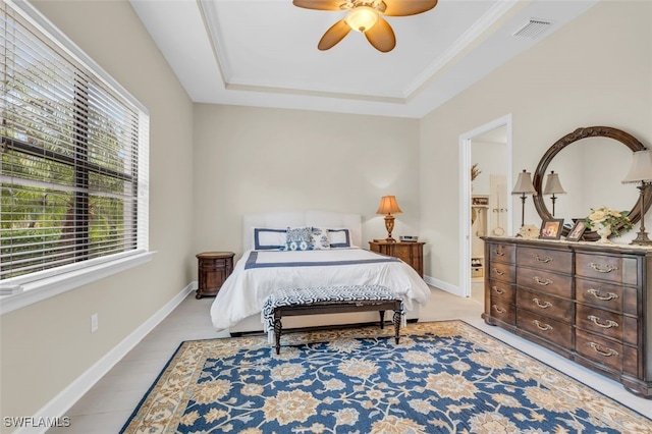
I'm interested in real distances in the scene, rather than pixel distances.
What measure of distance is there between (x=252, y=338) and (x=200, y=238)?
8.19 feet

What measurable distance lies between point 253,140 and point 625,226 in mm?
4545

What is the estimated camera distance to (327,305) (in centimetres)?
258

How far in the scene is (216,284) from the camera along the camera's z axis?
430 centimetres

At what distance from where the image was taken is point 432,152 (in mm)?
5215

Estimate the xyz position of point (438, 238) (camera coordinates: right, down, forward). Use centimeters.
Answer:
(183, 36, 501)

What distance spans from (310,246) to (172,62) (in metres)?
2.80

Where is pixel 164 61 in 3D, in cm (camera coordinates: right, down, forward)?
(-182, -176, 349)

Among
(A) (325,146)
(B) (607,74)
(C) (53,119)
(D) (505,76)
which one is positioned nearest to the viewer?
(C) (53,119)

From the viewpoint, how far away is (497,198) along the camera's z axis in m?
5.96

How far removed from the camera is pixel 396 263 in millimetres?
3252

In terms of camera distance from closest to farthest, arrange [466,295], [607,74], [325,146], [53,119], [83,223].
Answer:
[53,119] → [83,223] → [607,74] → [466,295] → [325,146]

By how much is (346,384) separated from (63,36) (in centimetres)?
274

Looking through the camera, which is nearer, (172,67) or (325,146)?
(172,67)

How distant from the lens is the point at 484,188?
5945 millimetres

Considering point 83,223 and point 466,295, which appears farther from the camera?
point 466,295

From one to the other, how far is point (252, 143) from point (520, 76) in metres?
3.71

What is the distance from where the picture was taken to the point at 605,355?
6.93ft

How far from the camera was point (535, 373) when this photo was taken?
2197 mm

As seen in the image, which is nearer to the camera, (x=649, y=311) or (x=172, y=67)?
(x=649, y=311)

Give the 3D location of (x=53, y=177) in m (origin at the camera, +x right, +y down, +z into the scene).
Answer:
(-1.58, -0.23, 1.79)

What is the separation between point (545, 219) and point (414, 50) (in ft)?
7.79

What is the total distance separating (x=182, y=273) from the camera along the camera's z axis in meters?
4.28
